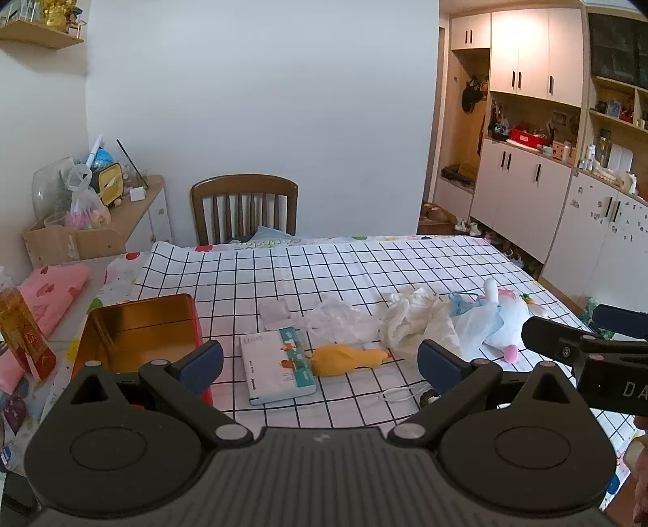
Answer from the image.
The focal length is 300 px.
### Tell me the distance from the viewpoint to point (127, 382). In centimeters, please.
8.1 cm

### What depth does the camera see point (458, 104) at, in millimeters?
2740 mm

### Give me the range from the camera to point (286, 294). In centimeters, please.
55.5 cm

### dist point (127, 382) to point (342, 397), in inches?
12.9 in

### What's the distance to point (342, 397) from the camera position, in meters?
0.368 m

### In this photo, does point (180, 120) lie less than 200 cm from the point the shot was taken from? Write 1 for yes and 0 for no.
1

